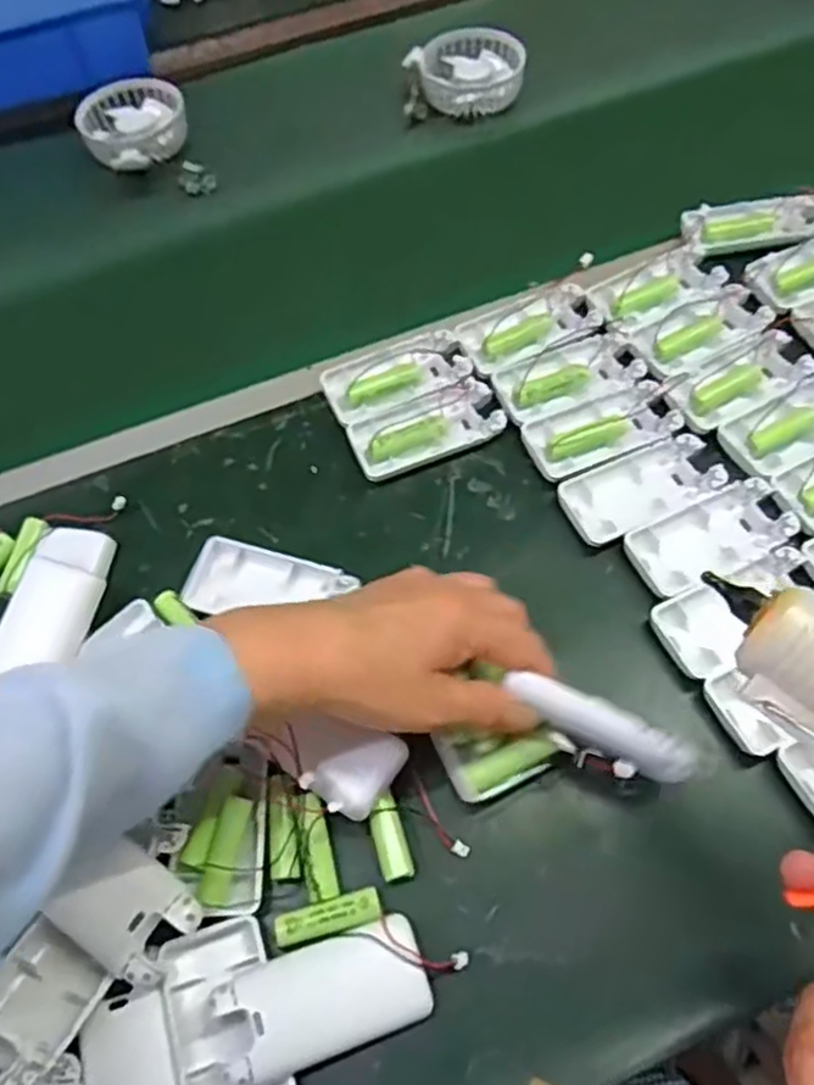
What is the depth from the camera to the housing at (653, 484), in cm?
47.8
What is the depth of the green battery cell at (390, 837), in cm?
39.3
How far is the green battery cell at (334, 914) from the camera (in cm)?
37.7
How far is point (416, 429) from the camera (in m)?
0.501
